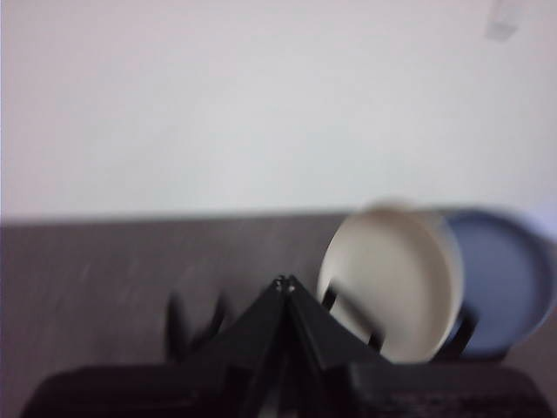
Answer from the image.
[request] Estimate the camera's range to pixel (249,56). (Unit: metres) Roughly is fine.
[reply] About 0.73 metres
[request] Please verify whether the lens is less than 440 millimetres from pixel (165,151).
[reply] No
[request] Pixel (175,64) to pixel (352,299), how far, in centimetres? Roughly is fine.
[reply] About 50 centimetres
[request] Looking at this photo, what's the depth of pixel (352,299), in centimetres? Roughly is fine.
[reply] About 49 centimetres
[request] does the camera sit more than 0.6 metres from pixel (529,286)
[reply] No
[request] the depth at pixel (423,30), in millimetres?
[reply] About 779 millimetres
